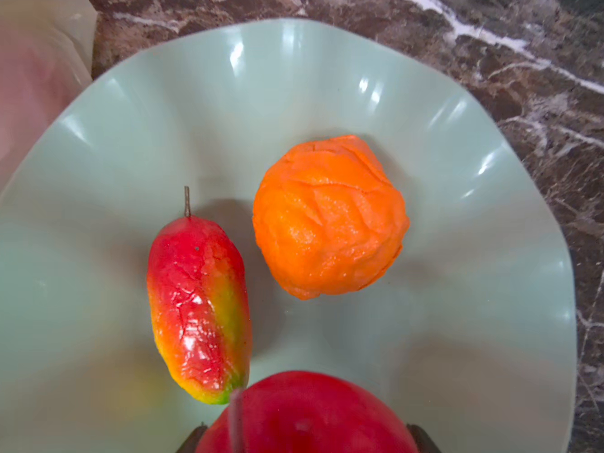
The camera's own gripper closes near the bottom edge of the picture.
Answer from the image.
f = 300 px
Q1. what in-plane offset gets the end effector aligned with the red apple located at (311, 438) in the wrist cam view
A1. Go 0.001 m to the right and 0.024 m up.

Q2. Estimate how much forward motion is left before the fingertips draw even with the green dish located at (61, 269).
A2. About 0.043 m, forward only.

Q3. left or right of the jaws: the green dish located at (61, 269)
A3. Hmm, left.

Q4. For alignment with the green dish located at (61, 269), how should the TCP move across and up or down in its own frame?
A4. The alignment correction needed for the green dish located at (61, 269) in the end effector's frame is 0.096 m to the left and 0.033 m up.

